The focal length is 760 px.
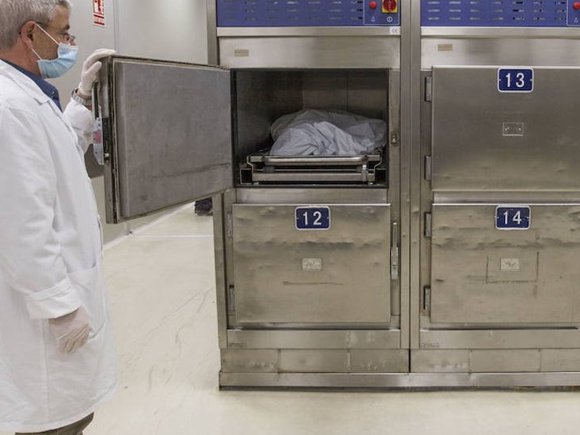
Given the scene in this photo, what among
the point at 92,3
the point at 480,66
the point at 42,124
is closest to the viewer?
the point at 42,124

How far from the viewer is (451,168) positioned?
309cm

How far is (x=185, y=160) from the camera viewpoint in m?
2.40

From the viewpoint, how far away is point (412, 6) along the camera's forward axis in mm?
3058

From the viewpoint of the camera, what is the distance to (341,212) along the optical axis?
125 inches

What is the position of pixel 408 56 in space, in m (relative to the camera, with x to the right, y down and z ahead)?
(0.49, -0.66, 3.09)

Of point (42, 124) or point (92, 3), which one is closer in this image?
point (42, 124)

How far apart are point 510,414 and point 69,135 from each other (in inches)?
78.8

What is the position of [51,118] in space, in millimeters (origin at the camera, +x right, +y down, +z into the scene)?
(-587, -243, 1956)

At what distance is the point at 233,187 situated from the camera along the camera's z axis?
322 centimetres

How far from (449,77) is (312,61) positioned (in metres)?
0.56

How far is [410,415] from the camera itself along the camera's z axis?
9.84 ft

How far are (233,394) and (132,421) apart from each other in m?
0.45

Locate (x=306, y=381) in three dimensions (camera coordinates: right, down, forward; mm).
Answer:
(74, 718, 3305)

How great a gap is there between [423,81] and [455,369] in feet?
4.08

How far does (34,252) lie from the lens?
1.82m

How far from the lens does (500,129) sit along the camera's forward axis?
3.04m

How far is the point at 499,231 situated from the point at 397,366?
739 mm

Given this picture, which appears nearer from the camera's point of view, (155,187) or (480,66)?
(155,187)

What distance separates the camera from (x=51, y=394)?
76.4 inches

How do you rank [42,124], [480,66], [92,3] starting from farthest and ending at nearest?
[92,3] → [480,66] → [42,124]

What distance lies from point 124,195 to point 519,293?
6.07 ft

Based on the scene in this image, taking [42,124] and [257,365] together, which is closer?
[42,124]
